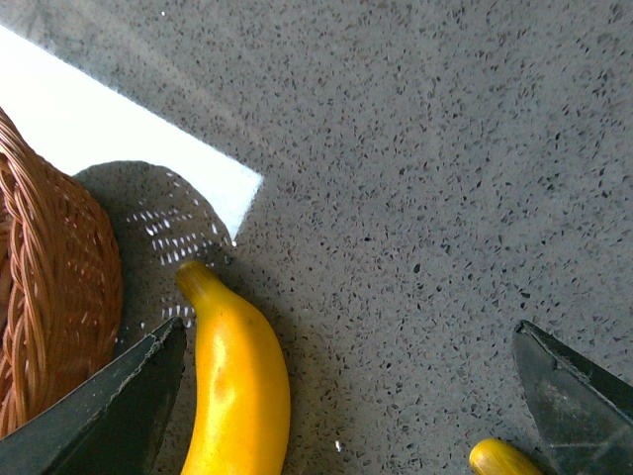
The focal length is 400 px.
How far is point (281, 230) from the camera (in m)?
0.195
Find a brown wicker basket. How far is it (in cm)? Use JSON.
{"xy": [60, 262], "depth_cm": 16.3}
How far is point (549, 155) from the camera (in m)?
0.155
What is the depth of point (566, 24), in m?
0.158
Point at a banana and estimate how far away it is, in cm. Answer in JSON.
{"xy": [242, 405], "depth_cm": 15.3}
